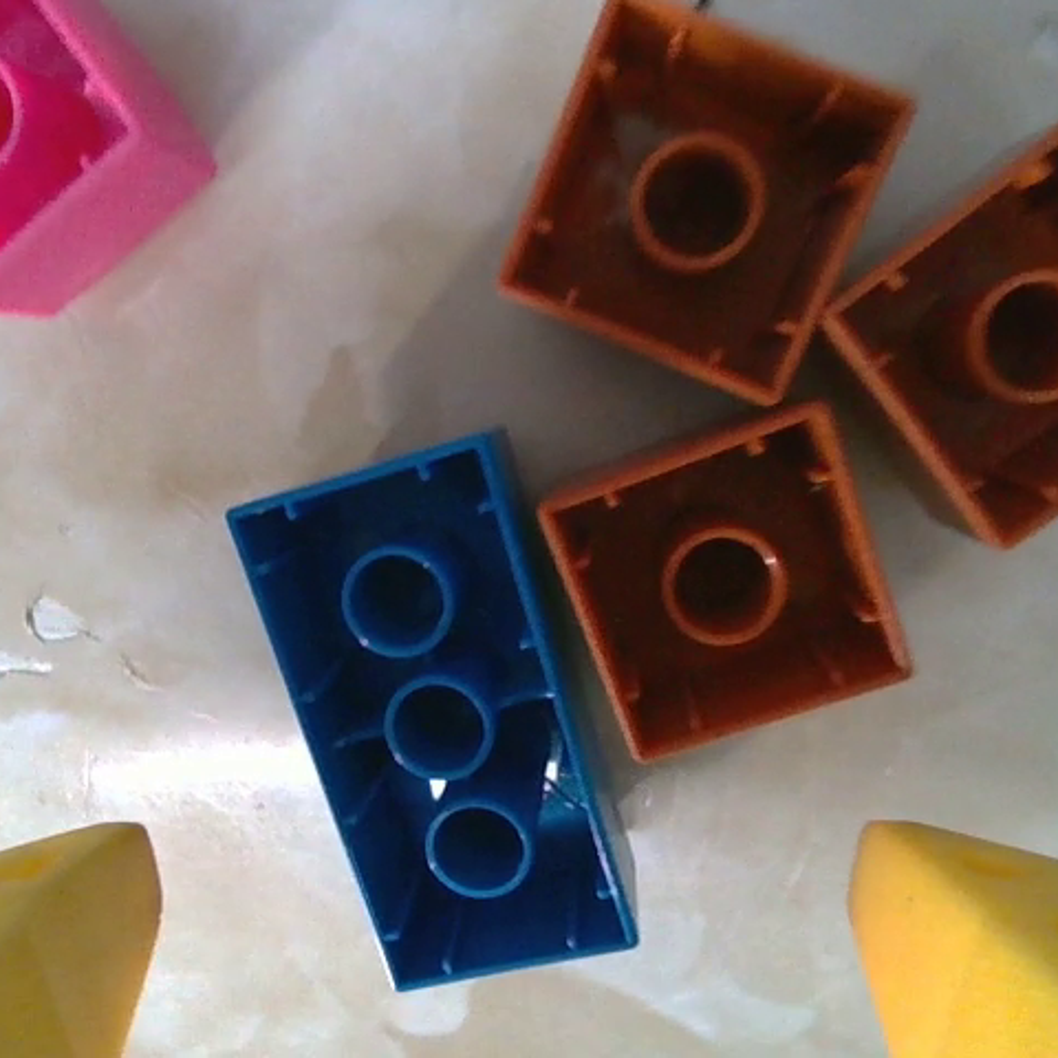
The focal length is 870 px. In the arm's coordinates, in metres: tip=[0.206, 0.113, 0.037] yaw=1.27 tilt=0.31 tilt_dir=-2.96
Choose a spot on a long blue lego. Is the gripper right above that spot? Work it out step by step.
Long blue lego: at (435, 708)
Where the gripper would land: (519, 813)
Error right in the picture ~ -0.012 m
Error up in the picture ~ 0.011 m
Picture right, in the arm's axes = (cos(yaw), sin(yaw)) = (cos(1.27), sin(1.27)) = (0.296, 0.955)
Picture up, in the arm's axes = (-sin(yaw), cos(yaw)) = (-0.955, 0.296)
Move = error right * picture right + error up * picture up = -0.012 * (0.296, 0.955) + 0.011 * (-0.955, 0.296) = (-0.014, -0.008) m
Goal = tip + move = (0.206, 0.113) + (-0.014, -0.008) = (0.192, 0.105) m
Length of the move = sqrt((-0.014)**2 + (-0.008)**2) = 0.016 m
Lined up (within 0.02 m)? 0.016 < 0.02, so yes
